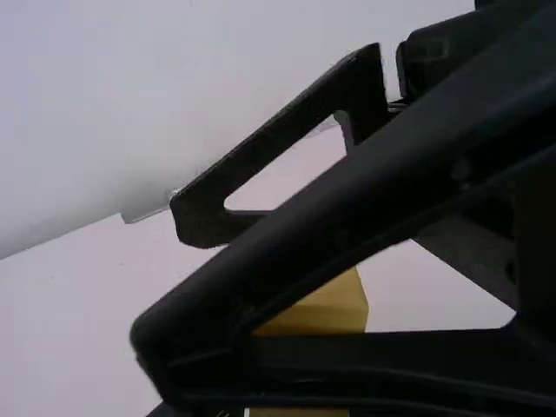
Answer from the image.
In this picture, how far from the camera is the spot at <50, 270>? 34.6 cm
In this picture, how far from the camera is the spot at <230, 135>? 47.4 cm
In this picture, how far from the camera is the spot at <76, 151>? 37.1 cm
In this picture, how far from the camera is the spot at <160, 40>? 36.1 cm
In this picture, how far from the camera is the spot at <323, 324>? 6.5 cm
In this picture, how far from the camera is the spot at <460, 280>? 32.1 cm
